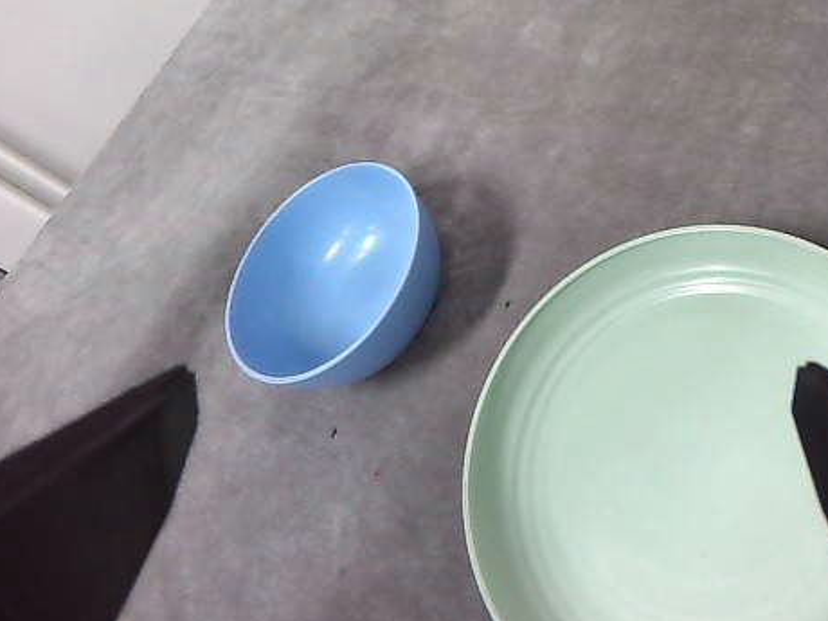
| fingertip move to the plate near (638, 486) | right 0.06 meters, down 0.17 meters and forward 0.17 meters |
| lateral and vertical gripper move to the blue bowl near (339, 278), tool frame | left 0.10 meters and down 0.16 meters |
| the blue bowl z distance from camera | 0.50 meters |
